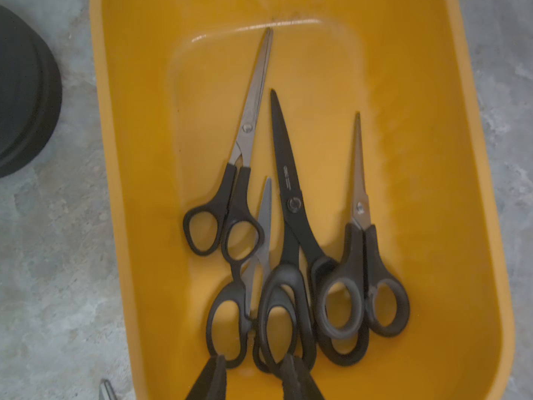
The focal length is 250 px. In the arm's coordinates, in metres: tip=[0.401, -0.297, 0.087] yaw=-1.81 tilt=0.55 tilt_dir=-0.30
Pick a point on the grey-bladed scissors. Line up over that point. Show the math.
Grey-bladed scissors: at (237, 291)
Going straight down, the gripper lands at: (256, 312)
Offset right in the picture ~ -0.012 m
Offset up in the picture ~ 0.010 m
Picture right, in the arm's axes = (cos(yaw), sin(yaw)) = (cos(-1.81), sin(-1.81)) = (-0.237, -0.972)
Picture up, in the arm's axes = (-sin(yaw), cos(yaw)) = (0.972, -0.237)
Move = offset right * picture right + offset up * picture up = -0.012 * (-0.237, -0.972) + 0.010 * (0.972, -0.237) = (0.013, 0.009) m
New position = tip + move = (0.401, -0.297) + (0.013, 0.009) = (0.414, -0.288) m
Distance to move = sqrt(0.013**2 + 0.009**2) = 0.016 m
Lined up before the move (within 0.02 m)? 0.016 < 0.02, so yes
